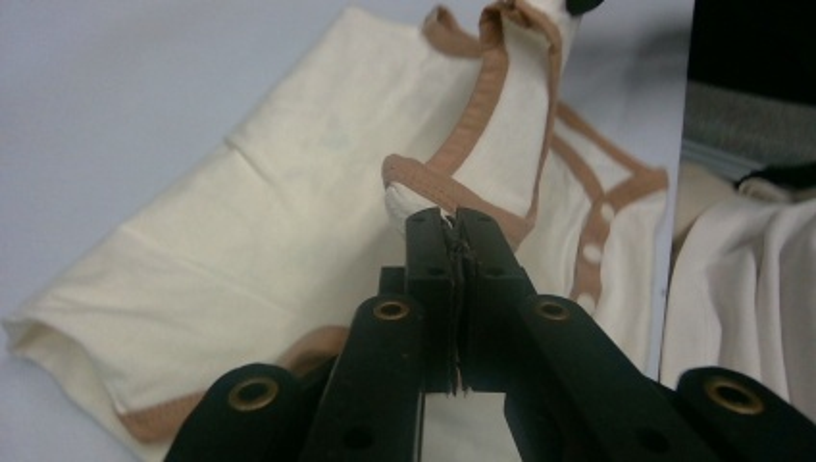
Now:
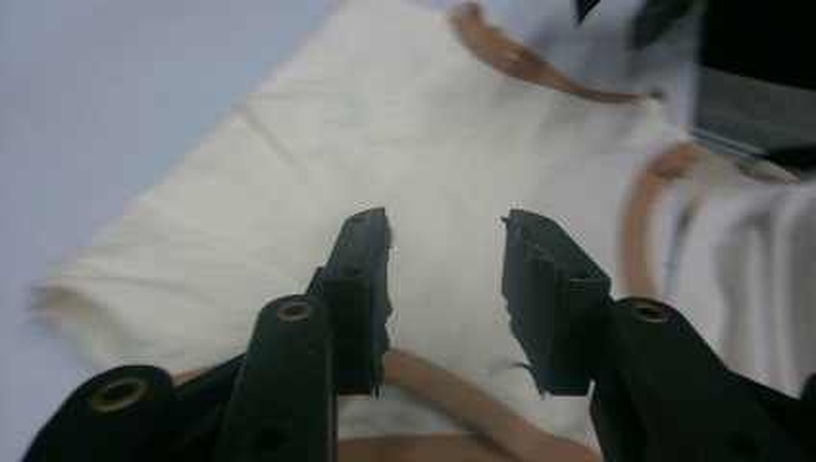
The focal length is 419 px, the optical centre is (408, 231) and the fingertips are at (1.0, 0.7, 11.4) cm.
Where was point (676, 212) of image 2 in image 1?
[671, 237]
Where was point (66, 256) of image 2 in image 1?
[42, 289]
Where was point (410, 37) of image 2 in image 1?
[388, 51]
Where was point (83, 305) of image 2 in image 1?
[60, 339]
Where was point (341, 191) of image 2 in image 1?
[321, 212]
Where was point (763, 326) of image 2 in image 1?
[759, 351]
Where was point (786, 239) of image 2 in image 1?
[779, 261]
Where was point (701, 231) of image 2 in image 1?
[694, 255]
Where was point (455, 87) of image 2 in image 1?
[431, 103]
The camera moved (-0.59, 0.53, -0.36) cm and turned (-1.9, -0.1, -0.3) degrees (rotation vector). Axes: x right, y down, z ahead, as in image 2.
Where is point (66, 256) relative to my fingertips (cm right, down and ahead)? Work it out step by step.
Same point in image 1: (42, 289)
Lens distortion: small
Corrected for the turn = (42, 289) rotated by (1.9, 0.1, 0.3) degrees = (44, 273)
Shift in x = 44 - 66 = -22 px
Pixels from centre = 44 - 408 = -364 px
Depth = (focal length · move right - pixels from centre · move ahead) / shift = (419 · (-0.59) - (-364) · (-0.36)) / (-22) = (-247.21 - 131.04) / (-22) = -378.25 / (-22) = 17.2 cm
Right of the camera ≈ -14.2 cm
Down from the camera ≈ 1.1 cm
Offset = (right, down, depth) - fingertips = (-14.2, 1.1, 17.2) - (1.0, 0.7, 11.4) = (-15.2, 0.4, 5.8) cm
Would closing now pinch that exact spot? no
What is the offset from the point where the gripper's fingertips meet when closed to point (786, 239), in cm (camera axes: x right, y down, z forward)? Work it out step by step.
Same point in image 1: (779, 261)
Lens distortion: small
Corrected for the turn = (779, 261) rotated by (1.9, 0.1, 0.3) degrees = (779, 249)
Shift in y = 249 - 239 = 10 px
Pixels from centre = 249 - 231 = 18 px
Depth = (focal length · move down - pixels from centre · move ahead) / shift = (419 · 0.53 - 18 · (-0.36)) / 10 = (222.07 - (-6.48)) / 10 = 228.55 / 10 = 22.9 cm
Right of the camera ≈ 20.9 cm
Down from the camera ≈ 0.5 cm
Offset = (right, down, depth) - fingertips = (20.9, 0.5, 22.9) - (1.0, 0.7, 11.4) = (19.9, -0.2, 11.5) cm
Would closing now pinch that exact spot? no
